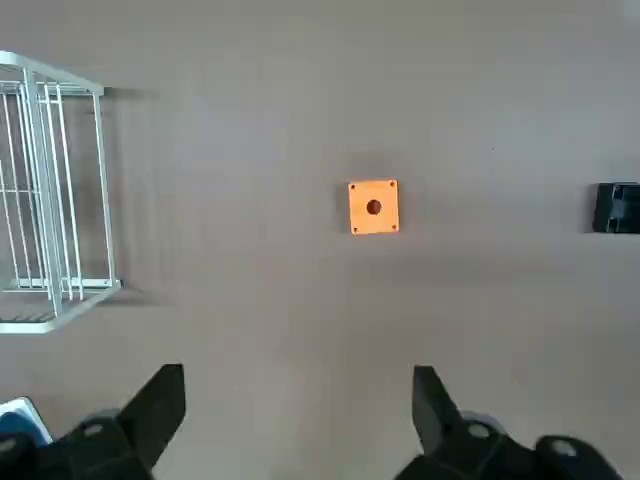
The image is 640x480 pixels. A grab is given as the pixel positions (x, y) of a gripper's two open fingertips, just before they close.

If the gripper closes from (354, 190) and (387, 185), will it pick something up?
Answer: No

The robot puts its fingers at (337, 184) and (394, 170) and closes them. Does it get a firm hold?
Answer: No

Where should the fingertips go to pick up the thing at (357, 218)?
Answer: [[343, 208], [400, 203]]

